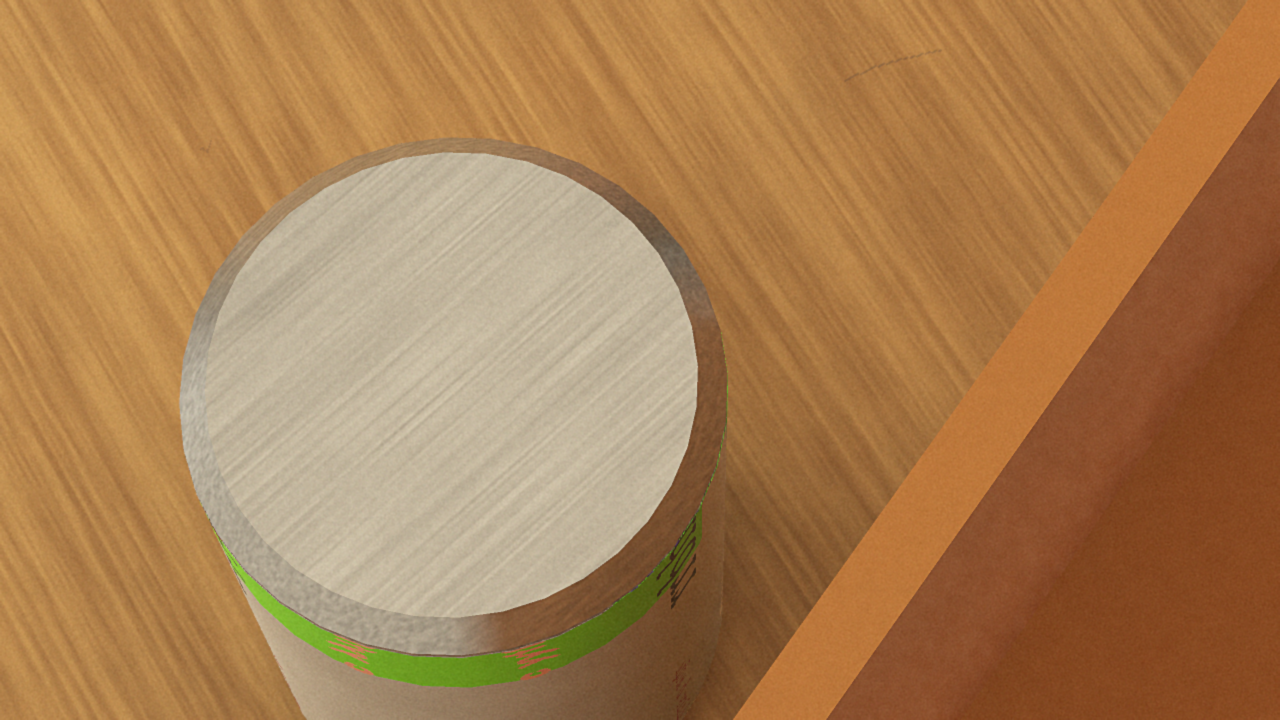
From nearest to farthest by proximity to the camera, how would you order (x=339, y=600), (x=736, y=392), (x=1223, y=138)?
(x=1223, y=138), (x=339, y=600), (x=736, y=392)

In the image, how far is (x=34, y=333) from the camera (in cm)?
56.0

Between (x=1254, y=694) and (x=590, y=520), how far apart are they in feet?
0.490

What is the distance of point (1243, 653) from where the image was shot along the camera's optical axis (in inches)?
21.03

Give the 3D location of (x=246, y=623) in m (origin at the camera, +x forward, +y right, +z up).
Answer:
(0.542, -0.065, -0.043)

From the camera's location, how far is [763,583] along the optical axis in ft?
1.780

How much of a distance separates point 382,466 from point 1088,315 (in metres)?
0.105

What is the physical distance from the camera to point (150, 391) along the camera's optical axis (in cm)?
55.6

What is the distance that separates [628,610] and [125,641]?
0.430 ft

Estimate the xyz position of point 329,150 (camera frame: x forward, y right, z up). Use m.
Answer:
(0.570, -0.054, 0.036)

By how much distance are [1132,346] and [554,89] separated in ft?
0.585

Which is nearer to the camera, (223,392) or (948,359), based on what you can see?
(223,392)

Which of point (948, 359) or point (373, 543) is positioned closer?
point (373, 543)

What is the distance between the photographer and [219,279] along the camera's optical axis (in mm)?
447

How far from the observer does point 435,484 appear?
434mm

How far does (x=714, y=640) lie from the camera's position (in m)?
0.524

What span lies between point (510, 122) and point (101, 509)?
0.319 feet

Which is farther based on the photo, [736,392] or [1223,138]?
[736,392]

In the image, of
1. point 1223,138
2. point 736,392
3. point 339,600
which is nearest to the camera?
point 1223,138

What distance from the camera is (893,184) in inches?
22.30

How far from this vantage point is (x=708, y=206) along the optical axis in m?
0.566

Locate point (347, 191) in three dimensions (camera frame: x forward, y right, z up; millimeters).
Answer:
(448, -40, 23)

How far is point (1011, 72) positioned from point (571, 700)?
0.537 feet
